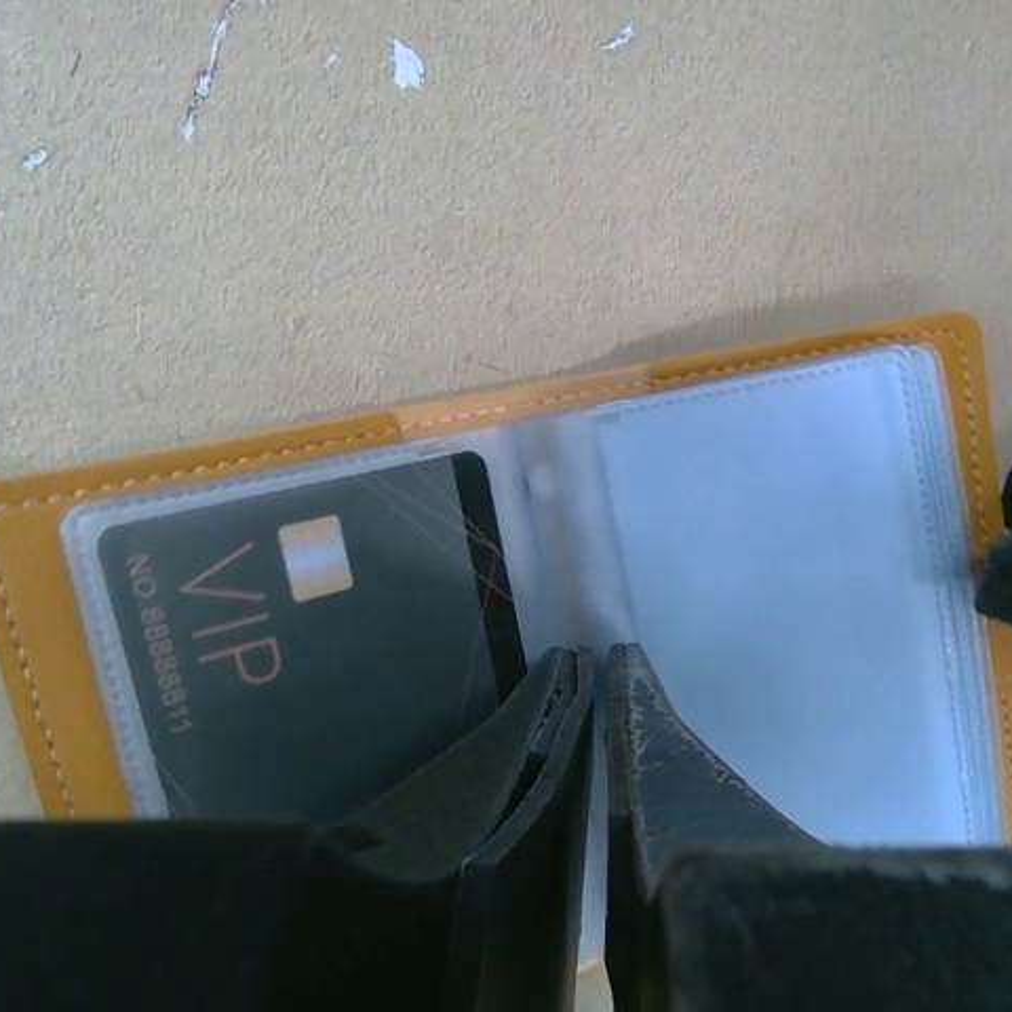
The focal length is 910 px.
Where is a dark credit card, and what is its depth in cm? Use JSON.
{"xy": [317, 623], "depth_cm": 13.2}
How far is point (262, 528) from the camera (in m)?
0.130
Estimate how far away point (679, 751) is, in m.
0.096
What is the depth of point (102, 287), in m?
0.125
